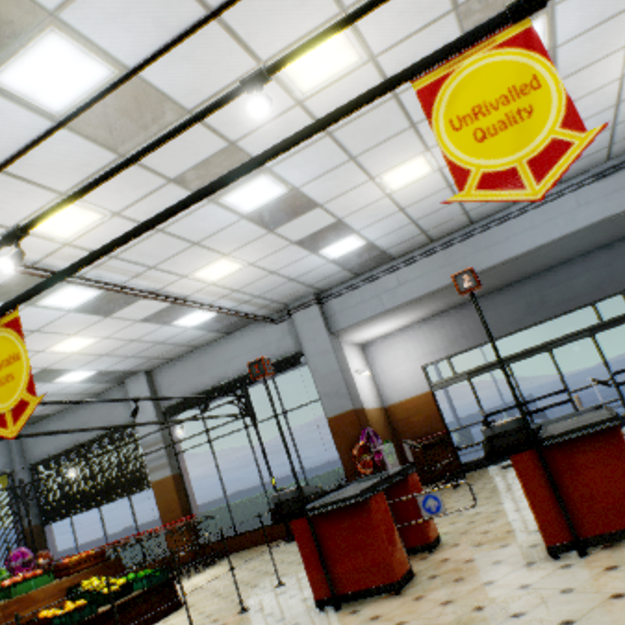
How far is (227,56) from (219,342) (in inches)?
393

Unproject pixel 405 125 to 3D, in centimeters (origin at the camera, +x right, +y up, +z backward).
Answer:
(116, 239, -776)

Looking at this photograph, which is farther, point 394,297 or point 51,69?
point 394,297

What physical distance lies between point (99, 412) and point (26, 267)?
31.1ft

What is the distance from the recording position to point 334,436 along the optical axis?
516 inches

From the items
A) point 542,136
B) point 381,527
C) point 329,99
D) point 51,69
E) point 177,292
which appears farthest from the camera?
point 177,292

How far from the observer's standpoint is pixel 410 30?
236 inches

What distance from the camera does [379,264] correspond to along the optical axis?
13.3 metres

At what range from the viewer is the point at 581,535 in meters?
4.99

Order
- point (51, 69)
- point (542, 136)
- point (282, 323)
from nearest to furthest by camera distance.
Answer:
1. point (542, 136)
2. point (51, 69)
3. point (282, 323)

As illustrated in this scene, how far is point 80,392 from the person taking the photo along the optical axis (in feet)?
49.8

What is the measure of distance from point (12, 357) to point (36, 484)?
14.8m

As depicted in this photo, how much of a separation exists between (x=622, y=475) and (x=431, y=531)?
2.69 meters

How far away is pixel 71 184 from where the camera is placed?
6.39 metres

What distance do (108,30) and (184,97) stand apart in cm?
115

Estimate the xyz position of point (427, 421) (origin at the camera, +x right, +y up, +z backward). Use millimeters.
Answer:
(2933, -2856, -15593)

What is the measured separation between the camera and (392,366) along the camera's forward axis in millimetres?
16104

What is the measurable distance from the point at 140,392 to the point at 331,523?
10559 mm

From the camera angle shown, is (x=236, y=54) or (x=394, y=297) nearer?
(x=236, y=54)

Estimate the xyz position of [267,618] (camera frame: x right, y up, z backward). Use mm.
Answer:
(-486, -3241, -6191)

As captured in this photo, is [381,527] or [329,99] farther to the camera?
[329,99]

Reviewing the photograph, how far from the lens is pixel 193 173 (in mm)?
7063

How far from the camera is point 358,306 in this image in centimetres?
1347
